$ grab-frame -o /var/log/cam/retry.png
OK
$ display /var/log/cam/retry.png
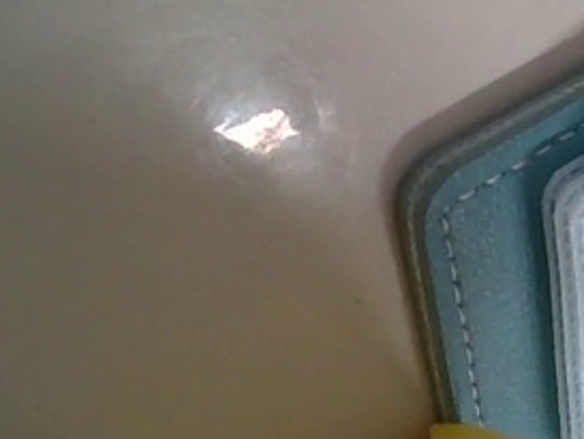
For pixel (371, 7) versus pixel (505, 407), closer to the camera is pixel (371, 7).
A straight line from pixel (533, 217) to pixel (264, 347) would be 3 cm long.
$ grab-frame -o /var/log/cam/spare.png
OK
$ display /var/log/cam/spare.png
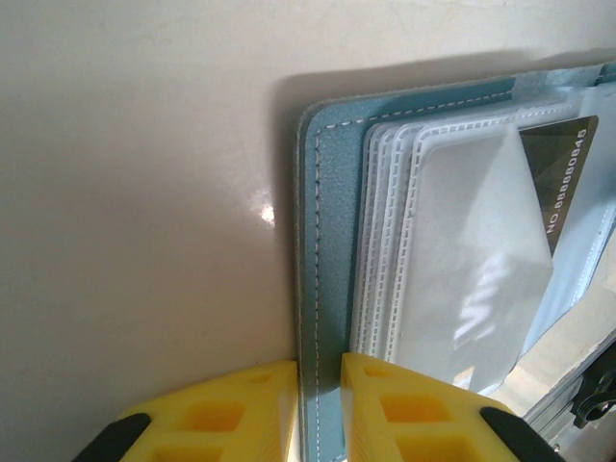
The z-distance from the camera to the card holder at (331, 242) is 7 cm.
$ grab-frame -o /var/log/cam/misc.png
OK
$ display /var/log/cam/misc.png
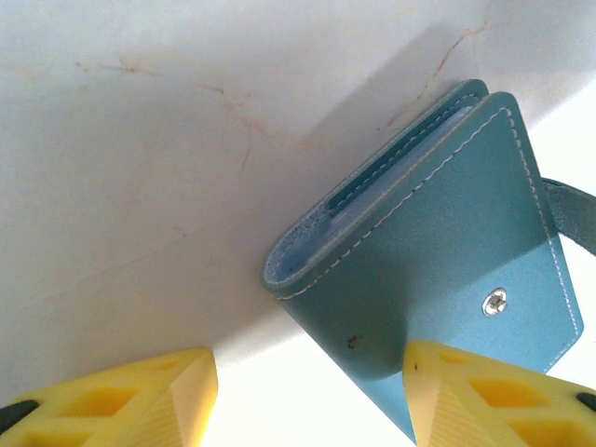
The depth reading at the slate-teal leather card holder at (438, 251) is 9 cm.
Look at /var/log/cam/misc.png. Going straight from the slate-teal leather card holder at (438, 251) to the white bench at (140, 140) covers 7 cm.
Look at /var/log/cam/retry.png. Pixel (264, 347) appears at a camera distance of 7 cm.
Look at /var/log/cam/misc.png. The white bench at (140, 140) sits 7 cm from the camera.
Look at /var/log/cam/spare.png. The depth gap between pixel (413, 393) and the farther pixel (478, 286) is 3 cm.
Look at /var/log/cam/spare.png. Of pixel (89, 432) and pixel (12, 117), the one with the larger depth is pixel (89, 432).
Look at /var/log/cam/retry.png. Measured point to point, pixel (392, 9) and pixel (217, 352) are 3 cm apart.
